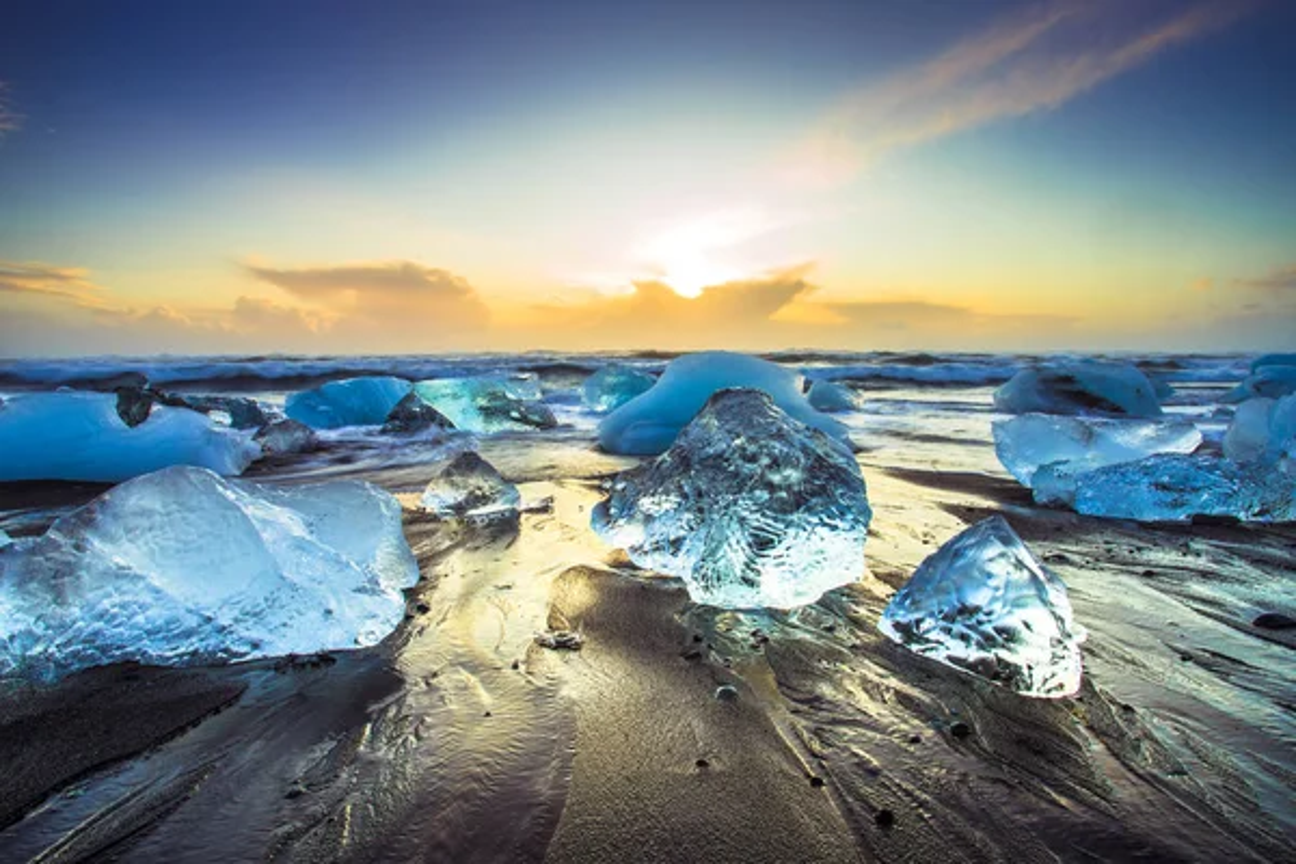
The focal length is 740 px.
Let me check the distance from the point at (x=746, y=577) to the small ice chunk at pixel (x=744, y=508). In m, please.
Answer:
0.15 m
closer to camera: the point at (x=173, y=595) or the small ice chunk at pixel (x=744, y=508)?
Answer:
The point at (x=173, y=595)
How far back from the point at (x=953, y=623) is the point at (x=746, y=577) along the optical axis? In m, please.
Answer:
0.23 m
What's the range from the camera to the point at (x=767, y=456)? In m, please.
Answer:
1.61 m
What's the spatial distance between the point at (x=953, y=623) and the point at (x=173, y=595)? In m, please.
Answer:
1.28 m
